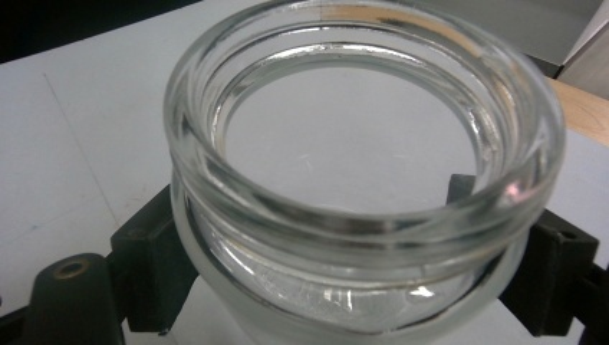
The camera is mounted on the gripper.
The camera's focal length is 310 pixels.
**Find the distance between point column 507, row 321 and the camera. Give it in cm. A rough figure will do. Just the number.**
15

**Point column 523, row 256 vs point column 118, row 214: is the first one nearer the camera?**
Yes.

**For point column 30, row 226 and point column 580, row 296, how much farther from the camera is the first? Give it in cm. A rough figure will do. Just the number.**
13

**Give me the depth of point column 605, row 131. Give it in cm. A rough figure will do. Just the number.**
26

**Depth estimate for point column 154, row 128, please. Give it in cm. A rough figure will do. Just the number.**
26

